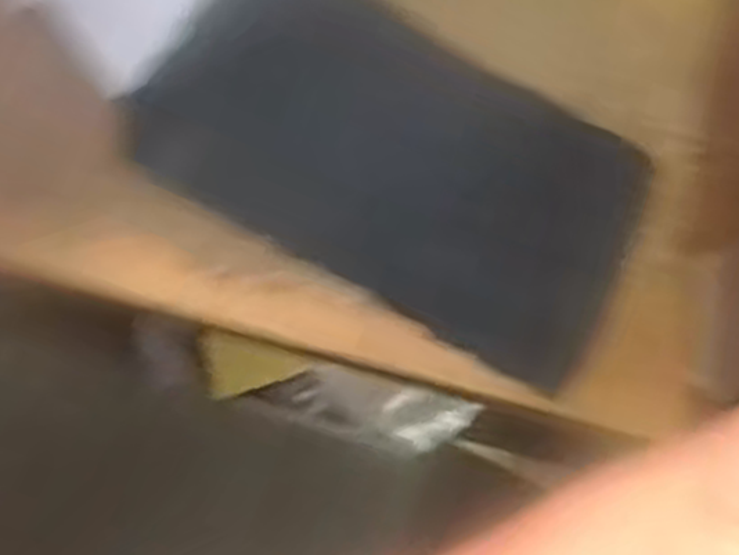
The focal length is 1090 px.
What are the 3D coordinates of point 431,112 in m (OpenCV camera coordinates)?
(0.036, -0.096, 0.633)

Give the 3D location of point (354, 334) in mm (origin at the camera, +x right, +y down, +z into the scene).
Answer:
(-6, 31, 638)

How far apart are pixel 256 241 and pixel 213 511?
58.4 cm

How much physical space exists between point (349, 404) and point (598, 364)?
1.650 feet

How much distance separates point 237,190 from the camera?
0.639 m

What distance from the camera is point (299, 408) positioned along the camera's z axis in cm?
109.3

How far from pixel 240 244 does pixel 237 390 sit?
473 millimetres

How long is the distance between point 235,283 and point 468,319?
0.131 meters

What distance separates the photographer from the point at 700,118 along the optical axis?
64.0 cm

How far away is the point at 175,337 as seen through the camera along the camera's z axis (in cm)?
110.6

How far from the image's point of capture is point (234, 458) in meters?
1.149

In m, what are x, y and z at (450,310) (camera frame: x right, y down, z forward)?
(0.047, 0.019, 0.634)

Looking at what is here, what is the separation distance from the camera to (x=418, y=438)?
3.406ft

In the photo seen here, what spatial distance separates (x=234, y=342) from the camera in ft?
3.578

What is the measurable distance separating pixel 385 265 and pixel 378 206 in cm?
3.4

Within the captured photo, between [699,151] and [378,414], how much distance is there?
49.9cm

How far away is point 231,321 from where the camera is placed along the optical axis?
2.082 ft

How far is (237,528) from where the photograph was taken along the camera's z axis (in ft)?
3.813
